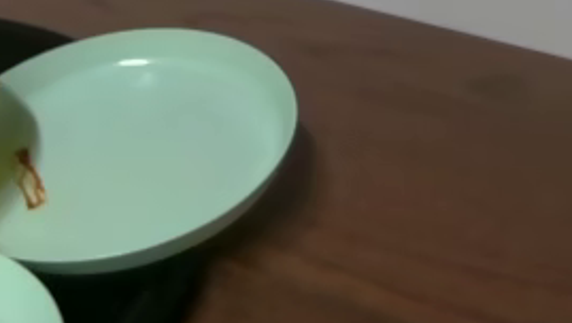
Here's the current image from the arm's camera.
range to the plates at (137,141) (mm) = 382
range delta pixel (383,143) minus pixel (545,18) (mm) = -130
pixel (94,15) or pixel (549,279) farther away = pixel (94,15)
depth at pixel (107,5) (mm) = 541
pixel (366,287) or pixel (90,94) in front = pixel (366,287)
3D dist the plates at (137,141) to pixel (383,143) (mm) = 152
